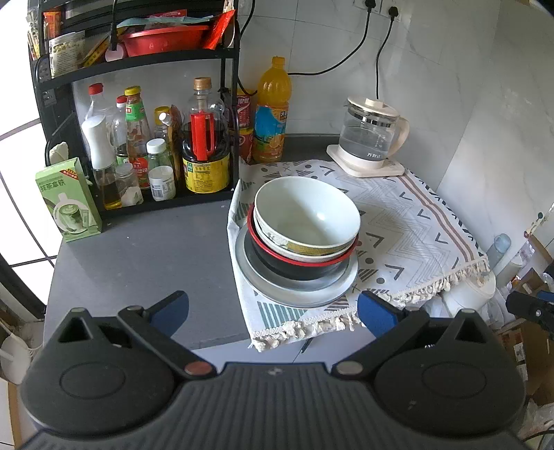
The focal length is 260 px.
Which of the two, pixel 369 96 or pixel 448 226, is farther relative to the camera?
pixel 369 96

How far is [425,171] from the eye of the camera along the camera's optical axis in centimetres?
103.1

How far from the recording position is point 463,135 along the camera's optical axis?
0.931 metres

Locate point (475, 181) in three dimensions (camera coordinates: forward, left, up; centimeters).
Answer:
(92.9, -95.7, 23.3)

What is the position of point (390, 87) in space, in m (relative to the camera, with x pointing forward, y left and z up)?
(0.667, -0.369, 0.455)

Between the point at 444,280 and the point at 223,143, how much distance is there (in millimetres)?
533

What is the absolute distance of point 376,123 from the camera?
22.08 inches

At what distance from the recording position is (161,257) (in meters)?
0.414

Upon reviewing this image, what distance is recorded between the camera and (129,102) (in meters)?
0.378

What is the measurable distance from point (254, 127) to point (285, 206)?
29.6 centimetres

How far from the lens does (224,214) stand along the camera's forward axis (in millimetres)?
507

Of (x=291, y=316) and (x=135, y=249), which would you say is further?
(x=135, y=249)

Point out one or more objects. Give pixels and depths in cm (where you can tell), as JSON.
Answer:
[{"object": "green carton", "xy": [68, 201], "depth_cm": 35.0}, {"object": "grey counter", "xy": [139, 263], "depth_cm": 39.9}, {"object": "white bowl", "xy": [308, 211], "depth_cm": 40.9}, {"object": "orange juice bottle", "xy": [272, 111], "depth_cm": 54.4}, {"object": "grey-white plate", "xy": [298, 294], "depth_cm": 34.6}, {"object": "glass kettle", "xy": [372, 138]}]

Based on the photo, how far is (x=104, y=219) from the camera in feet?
1.493

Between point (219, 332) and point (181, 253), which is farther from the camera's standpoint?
point (181, 253)

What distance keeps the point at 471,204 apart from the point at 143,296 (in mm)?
1337

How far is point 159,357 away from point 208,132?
446mm

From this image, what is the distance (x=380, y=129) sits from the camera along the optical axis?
1.867 ft
